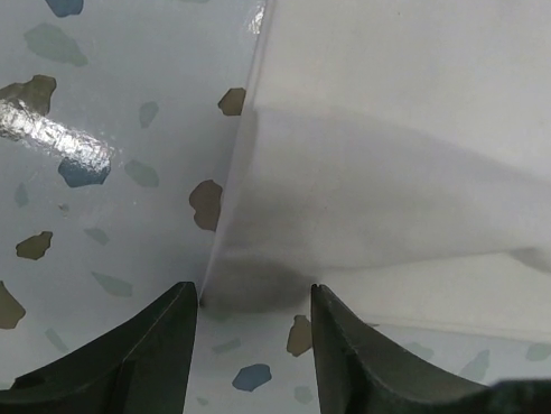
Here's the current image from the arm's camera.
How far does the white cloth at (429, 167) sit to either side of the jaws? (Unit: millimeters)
Right 63 mm.
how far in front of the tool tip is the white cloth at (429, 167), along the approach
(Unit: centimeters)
~3.6 cm.
